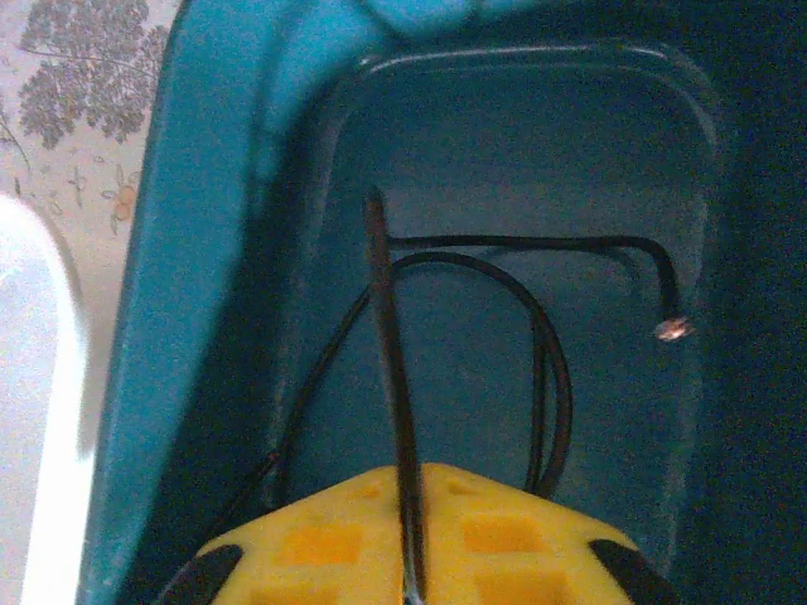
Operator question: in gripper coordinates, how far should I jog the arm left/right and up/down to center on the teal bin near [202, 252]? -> left: 63 mm, up: 22 mm
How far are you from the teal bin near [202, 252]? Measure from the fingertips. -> 99 mm
